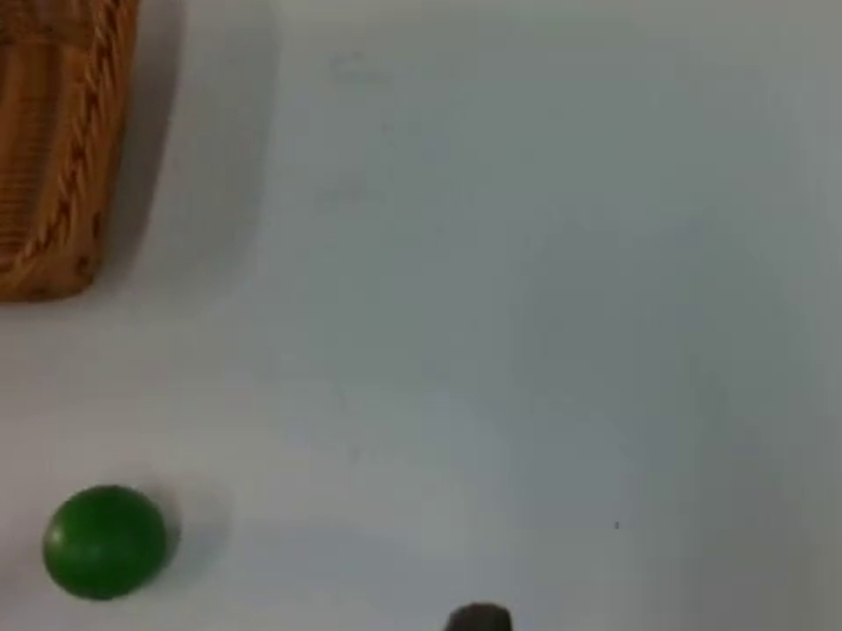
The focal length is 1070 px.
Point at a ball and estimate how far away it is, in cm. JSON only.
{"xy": [108, 543], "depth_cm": 40.2}
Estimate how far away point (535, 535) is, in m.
0.428
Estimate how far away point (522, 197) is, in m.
0.484
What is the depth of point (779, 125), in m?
0.488
